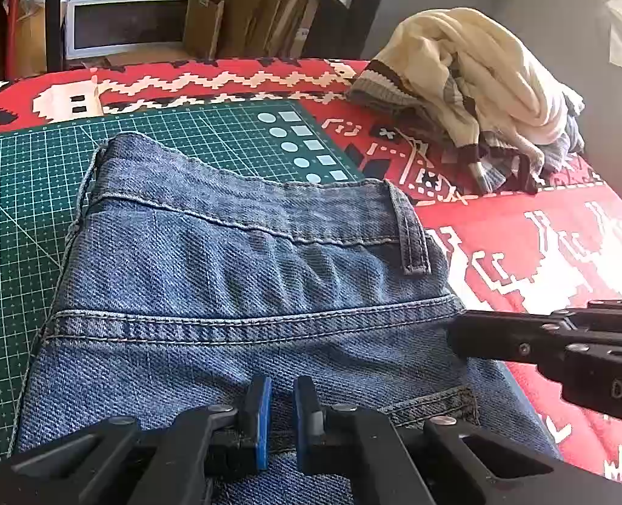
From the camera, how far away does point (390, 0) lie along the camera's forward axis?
1253 mm

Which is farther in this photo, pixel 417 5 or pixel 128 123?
pixel 417 5

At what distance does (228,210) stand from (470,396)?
5.10 inches

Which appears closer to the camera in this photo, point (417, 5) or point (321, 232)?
point (321, 232)

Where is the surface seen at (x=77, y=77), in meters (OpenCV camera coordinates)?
(-0.182, -0.143, 0.307)

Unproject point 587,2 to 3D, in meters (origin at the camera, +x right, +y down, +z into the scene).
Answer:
(0.886, -0.808, 1.072)

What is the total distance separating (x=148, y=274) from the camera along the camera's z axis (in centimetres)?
14.5

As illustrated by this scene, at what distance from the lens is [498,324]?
6.93 inches

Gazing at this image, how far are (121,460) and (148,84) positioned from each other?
12.46 inches

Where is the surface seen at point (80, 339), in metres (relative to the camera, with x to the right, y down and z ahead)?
(-0.071, 0.026, 0.124)

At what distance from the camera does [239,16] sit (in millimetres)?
1257

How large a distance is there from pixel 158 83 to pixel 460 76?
24.8 centimetres

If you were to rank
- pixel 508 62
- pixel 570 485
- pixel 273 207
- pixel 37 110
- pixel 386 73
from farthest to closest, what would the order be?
1. pixel 386 73
2. pixel 508 62
3. pixel 37 110
4. pixel 273 207
5. pixel 570 485

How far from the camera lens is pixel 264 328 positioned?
0.17 m

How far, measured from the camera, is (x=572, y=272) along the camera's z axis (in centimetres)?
29.5

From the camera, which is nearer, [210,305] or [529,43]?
[210,305]

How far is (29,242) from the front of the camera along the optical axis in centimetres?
18.9

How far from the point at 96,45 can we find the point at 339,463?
1600mm

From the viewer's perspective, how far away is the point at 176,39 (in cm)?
141.1

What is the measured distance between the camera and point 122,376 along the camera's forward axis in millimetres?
130

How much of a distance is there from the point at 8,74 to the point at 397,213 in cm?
120.3

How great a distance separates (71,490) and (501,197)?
345 millimetres

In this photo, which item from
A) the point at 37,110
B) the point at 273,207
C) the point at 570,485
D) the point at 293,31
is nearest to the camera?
the point at 570,485
